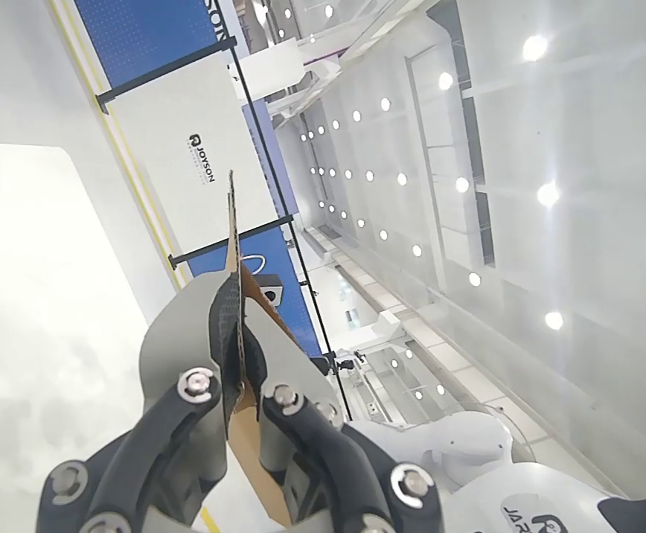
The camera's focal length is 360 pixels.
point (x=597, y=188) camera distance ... 4037 millimetres
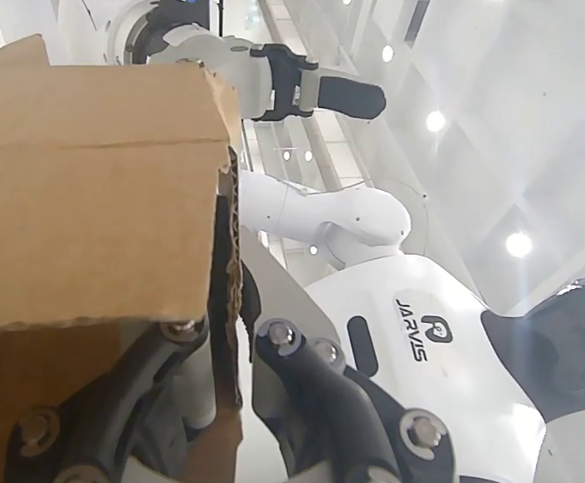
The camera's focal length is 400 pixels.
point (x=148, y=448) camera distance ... 73 millimetres
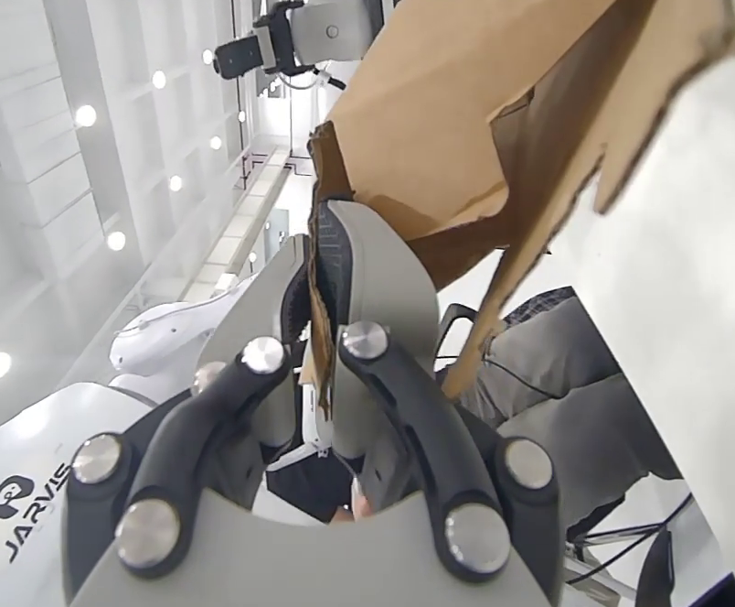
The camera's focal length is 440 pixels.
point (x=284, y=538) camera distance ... 63 millimetres
